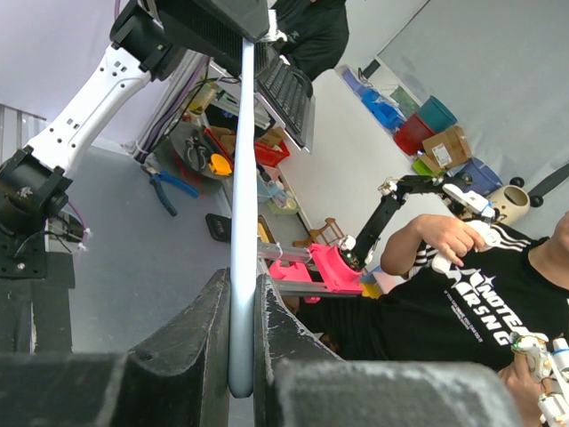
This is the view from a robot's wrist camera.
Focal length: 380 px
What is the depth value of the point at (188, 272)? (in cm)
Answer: 76.9 centimetres
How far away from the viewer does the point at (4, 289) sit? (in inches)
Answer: 20.2 inches
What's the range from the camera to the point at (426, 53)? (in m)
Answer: 2.803 metres
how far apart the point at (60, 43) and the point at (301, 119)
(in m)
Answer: 0.467 metres
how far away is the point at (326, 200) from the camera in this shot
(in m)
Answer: 2.931 metres
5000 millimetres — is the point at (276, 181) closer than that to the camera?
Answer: yes
